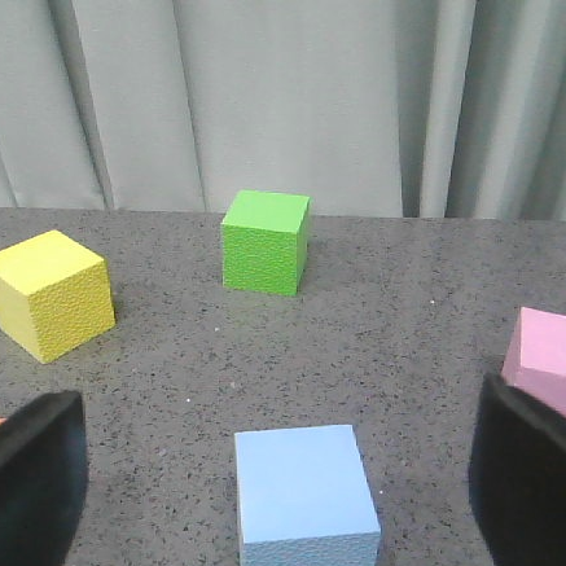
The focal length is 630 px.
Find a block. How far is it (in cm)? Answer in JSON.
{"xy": [308, 525], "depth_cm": 27.6}
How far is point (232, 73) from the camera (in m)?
0.568
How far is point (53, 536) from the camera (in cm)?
9.1
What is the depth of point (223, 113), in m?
0.588
